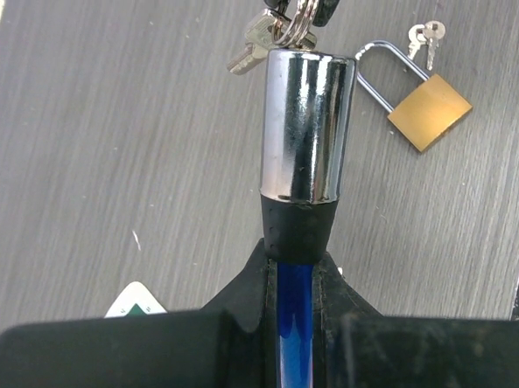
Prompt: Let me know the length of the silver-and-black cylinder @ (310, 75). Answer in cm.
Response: Taking its longest dimension, the silver-and-black cylinder @ (310, 75) measures about 5.7 centimeters.

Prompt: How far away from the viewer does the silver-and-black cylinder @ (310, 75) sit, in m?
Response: The depth of the silver-and-black cylinder @ (310, 75) is 0.090 meters.

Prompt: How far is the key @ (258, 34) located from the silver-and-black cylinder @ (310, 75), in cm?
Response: The estimated distance from the silver-and-black cylinder @ (310, 75) to the key @ (258, 34) is 2.3 centimeters.

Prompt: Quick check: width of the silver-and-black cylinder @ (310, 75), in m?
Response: Edge to edge, the silver-and-black cylinder @ (310, 75) spans 0.022 meters.

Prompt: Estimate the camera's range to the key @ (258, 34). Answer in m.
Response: Measured from the camera, the key @ (258, 34) is 0.101 meters away.

